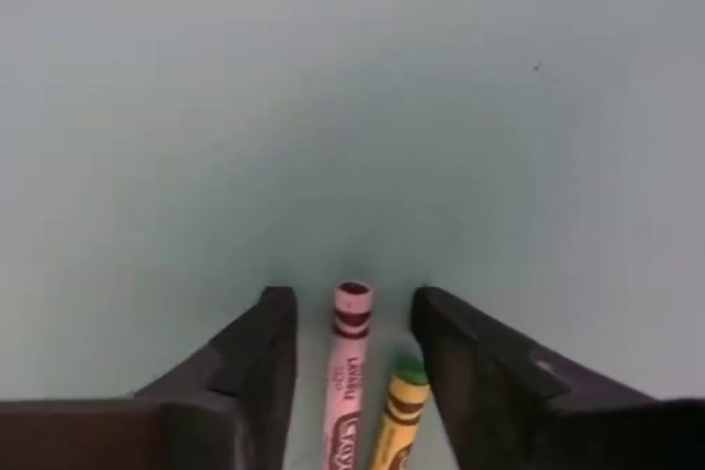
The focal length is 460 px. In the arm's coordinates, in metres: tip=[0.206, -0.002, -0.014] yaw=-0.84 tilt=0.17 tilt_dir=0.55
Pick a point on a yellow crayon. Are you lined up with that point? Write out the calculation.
Yellow crayon: pixel (405, 396)
Going straight down, the gripper lands at: (360, 309)
Gap right in the picture ≈ 0.009 m
Gap up in the picture ≈ -0.017 m
Picture right, in the arm's axes = (cos(yaw), sin(yaw)) = (cos(-0.84), sin(-0.84)) = (0.667, -0.745)
Picture up, in the arm's axes = (-sin(yaw), cos(yaw)) = (0.745, 0.667)
Move = gap right × picture right + gap up × picture up = 0.009 × (0.667, -0.745) + (-0.017) × (0.745, 0.667) = (-0.007, -0.018) m
New position = tip + move = (0.206, -0.002) + (-0.007, -0.018) = (0.199, -0.020) m
Distance to move = √((-0.007)² + (-0.018)²) = 0.019 m
Lined up (within 0.02 m)? 0.019 < 0.02, so yes
